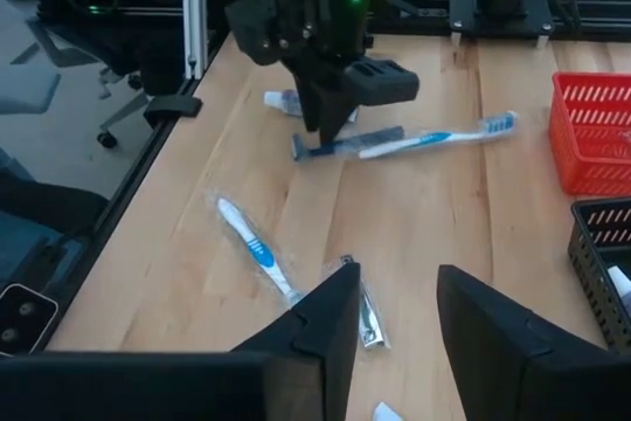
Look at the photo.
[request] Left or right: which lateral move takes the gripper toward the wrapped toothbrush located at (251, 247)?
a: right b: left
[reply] b: left
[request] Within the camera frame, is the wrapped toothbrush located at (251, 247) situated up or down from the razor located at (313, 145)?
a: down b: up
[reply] a: down
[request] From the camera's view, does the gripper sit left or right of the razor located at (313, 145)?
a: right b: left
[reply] a: right
